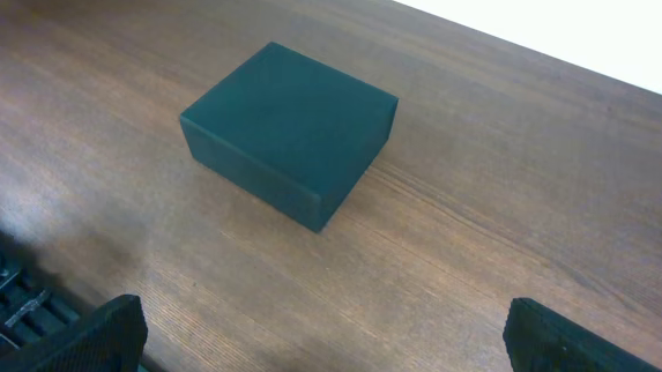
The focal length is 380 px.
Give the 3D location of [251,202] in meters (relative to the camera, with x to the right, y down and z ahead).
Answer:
(-0.101, 0.021, 0.476)

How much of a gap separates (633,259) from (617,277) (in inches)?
1.52

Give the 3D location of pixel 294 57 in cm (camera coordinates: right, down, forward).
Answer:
(-5.1, -17.7, 51.1)

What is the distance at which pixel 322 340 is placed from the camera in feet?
1.275

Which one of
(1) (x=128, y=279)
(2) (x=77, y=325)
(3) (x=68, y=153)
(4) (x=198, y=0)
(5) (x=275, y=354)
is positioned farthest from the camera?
(4) (x=198, y=0)

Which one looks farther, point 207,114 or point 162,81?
point 162,81

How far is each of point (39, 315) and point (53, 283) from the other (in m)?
0.046

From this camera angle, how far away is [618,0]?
570mm

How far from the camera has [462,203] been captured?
48.9 cm

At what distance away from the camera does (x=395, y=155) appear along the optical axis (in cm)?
52.9

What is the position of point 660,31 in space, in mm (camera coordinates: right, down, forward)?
(502, -236, 572)

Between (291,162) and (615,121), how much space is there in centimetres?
52.4

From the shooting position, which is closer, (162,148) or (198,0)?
(162,148)

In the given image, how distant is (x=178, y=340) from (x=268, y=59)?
36.0cm

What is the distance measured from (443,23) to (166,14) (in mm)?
530

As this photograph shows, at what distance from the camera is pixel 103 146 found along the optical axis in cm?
51.6

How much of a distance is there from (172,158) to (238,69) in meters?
0.151

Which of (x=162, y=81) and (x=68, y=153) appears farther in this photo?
(x=162, y=81)

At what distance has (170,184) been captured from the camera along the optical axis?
486mm

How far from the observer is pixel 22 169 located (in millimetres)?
489

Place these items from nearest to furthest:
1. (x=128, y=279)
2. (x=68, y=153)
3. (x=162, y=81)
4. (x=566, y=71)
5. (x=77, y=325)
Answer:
(x=77, y=325) → (x=128, y=279) → (x=68, y=153) → (x=162, y=81) → (x=566, y=71)

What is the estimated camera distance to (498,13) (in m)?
0.672

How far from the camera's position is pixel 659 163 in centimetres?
54.3
